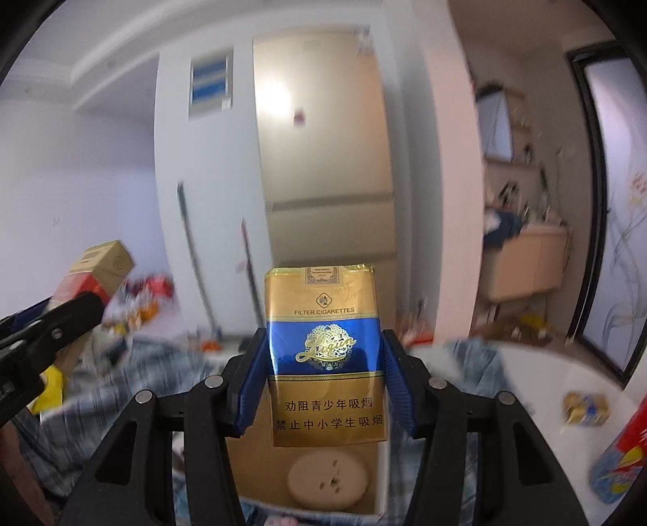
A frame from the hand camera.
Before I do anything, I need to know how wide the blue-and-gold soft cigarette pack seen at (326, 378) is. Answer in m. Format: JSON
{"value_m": 0.049}
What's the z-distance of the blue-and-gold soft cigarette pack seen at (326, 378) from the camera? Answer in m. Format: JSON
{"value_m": 0.100}
